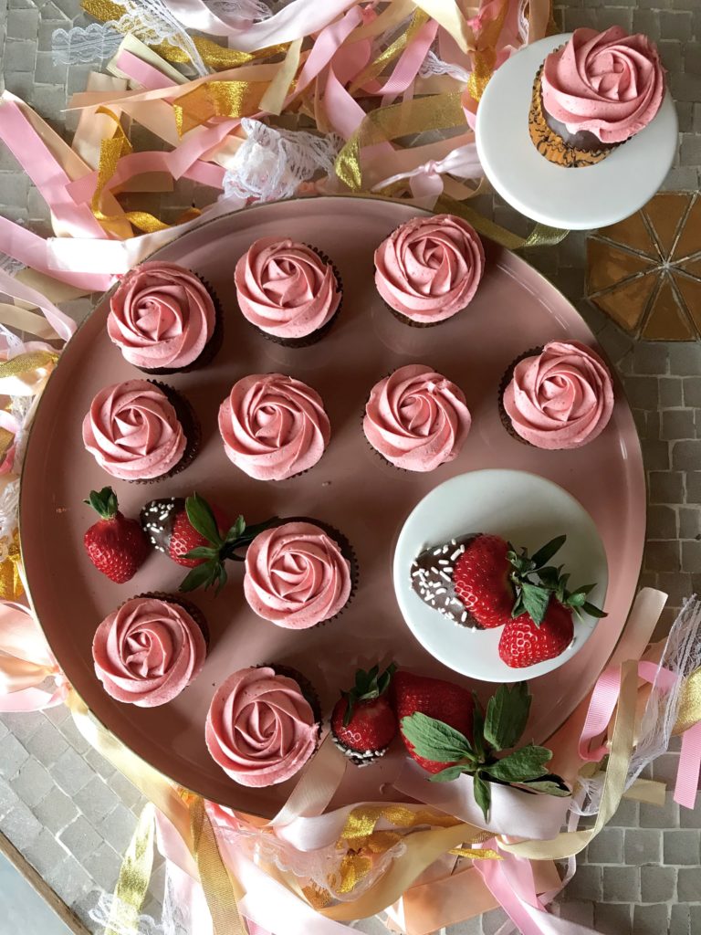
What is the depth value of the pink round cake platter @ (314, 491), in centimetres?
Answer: 68.6
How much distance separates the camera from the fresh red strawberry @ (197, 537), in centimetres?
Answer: 65.2
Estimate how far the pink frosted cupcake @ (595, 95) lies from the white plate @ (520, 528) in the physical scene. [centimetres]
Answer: 22.6
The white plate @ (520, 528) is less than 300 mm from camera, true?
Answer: nope
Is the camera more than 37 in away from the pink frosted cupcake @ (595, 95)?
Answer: nope
